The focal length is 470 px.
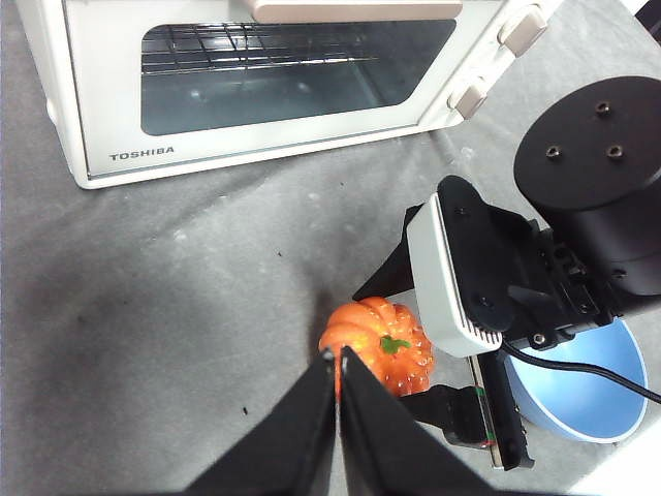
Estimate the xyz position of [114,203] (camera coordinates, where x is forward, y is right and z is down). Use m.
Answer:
(0.350, -0.167, -0.034)

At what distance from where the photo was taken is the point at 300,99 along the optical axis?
17.43 inches

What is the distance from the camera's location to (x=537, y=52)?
0.682 meters

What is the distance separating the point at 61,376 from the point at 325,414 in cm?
25.5

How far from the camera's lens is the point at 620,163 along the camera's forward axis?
17.9 centimetres

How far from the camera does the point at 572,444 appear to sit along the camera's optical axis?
39.9cm

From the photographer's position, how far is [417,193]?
0.467 meters

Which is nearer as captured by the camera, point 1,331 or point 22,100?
point 1,331

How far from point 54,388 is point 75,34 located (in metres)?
0.201

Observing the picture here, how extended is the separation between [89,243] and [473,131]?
41.6cm

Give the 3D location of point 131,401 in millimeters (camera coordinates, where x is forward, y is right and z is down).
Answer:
(295, -129, 96)

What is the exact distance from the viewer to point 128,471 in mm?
278

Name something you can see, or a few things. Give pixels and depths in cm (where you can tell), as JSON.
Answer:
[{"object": "pumpkin", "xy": [376, 347], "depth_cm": 29.9}, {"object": "bowl", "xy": [578, 392], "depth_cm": 40.7}, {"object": "wire rack", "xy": [238, 52]}, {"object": "steamer", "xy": [114, 114], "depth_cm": 27.2}]

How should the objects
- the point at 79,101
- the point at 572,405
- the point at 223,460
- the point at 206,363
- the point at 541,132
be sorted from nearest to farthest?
1. the point at 223,460
2. the point at 541,132
3. the point at 79,101
4. the point at 206,363
5. the point at 572,405

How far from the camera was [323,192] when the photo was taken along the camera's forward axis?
1.396 feet

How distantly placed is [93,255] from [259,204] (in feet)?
0.430

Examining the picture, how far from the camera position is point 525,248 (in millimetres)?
256

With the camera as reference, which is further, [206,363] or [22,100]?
[22,100]
